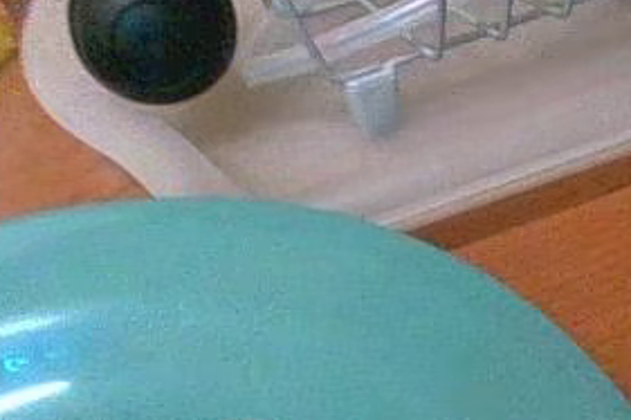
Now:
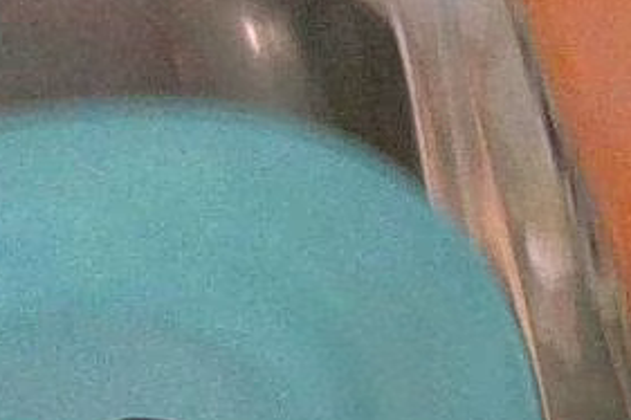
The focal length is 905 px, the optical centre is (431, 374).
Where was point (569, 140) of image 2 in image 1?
out of view
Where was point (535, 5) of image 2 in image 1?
out of view
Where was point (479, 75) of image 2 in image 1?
out of view
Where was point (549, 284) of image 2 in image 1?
out of view
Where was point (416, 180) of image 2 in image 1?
out of view
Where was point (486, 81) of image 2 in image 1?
out of view
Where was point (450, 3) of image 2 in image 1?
out of view
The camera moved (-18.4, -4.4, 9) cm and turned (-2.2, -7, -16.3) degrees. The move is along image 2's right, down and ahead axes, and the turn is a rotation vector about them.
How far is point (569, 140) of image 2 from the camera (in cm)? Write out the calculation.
In image 1: out of view, so can't triangulate
Depth by eye ≈ 21.6 cm
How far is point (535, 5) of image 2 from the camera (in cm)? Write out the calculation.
In image 1: out of view, so can't triangulate
Depth by eye ≈ 26.7 cm
